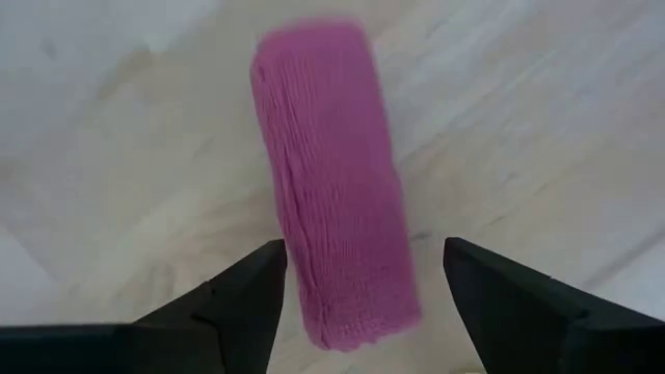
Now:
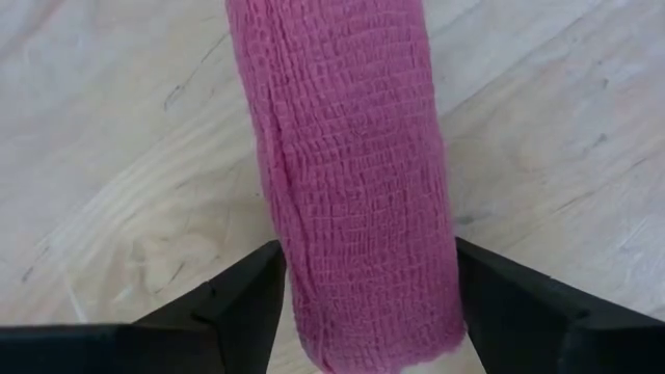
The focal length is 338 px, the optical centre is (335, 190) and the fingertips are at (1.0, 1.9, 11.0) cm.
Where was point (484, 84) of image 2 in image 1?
[426, 140]
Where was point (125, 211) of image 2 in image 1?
[164, 235]
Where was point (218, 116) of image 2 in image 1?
[239, 163]
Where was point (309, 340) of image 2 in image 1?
[311, 321]
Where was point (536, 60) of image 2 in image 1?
[459, 125]
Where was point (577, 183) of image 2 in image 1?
[498, 206]
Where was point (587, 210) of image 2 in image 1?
[508, 225]
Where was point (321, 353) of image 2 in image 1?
[320, 330]
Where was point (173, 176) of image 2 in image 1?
[201, 207]
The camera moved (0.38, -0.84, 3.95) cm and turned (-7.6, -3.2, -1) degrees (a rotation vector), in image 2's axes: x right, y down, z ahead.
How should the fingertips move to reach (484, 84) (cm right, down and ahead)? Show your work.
Match in image 1: (426, 140)
Lens distortion: small
Corrected for the turn = (426, 140) rotated by (7.6, 3.2, 1) degrees = (451, 94)
Shift in x = 451 − 484 = -33 px
Pixels from centre = 451 − 335 = 116 px
Depth = (focal length × move right − pixels from centre × move ahead) / shift = (338 × 0.38 − 116 × 3.95) / (-33) = (128.44 − 458.2) / (-33) = -329.76 / (-33) = 10.0 cm
Right of the camera = (x − centre x) × depth / focal length = (484 − 335) × 10.0 / 338 = 4.4 cm
Down from the camera = (y − centre y) × depth / focal length = (84 − 190) × 10.0 / 338 = -3.1 cm
Offset = (right, down, depth) − fingertips = (4.4, -3.1, 10.0) − (1.0, 1.9, 11.0) = (3.4, -5.0, -1.0) cm
Would closing now pinch that exact spot? no
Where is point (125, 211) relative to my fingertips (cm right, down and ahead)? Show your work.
Match in image 1: (164, 235)
Lens distortion: small
Corrected for the turn = (164, 235) rotated by (7.6, 3.2, 1) degrees = (188, 187)
Shift in x = 188 − 125 = 63 px
Pixels from centre = 188 − 335 = -147 px
Depth = (focal length × move right − pixels from centre × move ahead) / shift = (338 × 0.38 − (-147) × 3.95) / 63 = (128.44 − (-580.65)) / 63 = 709.09 / 63 = 11.3 cm
Right of the camera = (x − centre x) × depth / focal length = (125 − 335) × 11.3 / 338 = -7.0 cm
Down from the camera = (y − centre y) × depth / focal length = (211 − 190) × 11.3 / 338 = 0.7 cm
Offset = (right, down, depth) − fingertips = (-7.0, 0.7, 11.3) − (1.0, 1.9, 11.0) = (-8.0, -1.2, 0.3) cm
Would closing now pinch that exact spot? no
